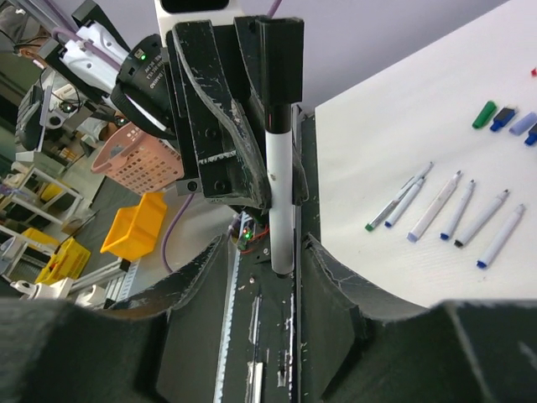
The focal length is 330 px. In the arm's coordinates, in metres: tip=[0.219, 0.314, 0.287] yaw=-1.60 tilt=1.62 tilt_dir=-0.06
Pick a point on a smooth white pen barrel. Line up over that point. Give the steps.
Smooth white pen barrel: pixel (500, 238)
Spot straight below the gripper: (429, 376)
Gap right in the picture ≈ 0.112 m
Gap up in the picture ≈ 0.115 m
Picture right, in the arm's axes = (cos(yaw), sin(yaw)) = (cos(-1.60), sin(-1.60)) = (-0.029, -1.000)
Picture up, in the arm's axes = (-sin(yaw), cos(yaw)) = (1.000, -0.029)
Move = gap right × picture right + gap up × picture up = 0.112 × (-0.029, -1.000) + 0.115 × (1.000, -0.029) = (0.112, -0.115) m
Target = tip + move = (0.219, 0.314) + (0.112, -0.115) = (0.331, 0.199) m
Distance to move = √(0.112² + (-0.115)²) = 0.161 m
Lined up before moving (within 0.02 m)? 0.161 ≥ 0.02, so no
